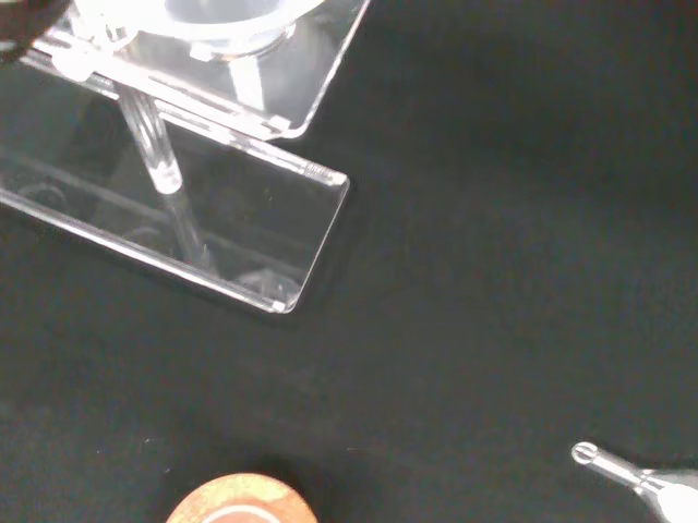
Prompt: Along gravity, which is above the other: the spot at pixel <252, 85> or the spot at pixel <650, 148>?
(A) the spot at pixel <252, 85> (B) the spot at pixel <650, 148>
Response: A

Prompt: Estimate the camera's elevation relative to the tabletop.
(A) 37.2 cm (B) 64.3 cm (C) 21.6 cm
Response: A

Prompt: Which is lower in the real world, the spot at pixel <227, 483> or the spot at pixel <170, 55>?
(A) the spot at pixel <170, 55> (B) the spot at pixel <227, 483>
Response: B

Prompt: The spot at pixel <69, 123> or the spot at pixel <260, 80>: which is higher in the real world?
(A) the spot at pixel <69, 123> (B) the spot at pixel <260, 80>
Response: B

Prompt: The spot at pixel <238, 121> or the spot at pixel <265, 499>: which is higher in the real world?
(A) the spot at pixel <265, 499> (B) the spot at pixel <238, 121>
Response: B

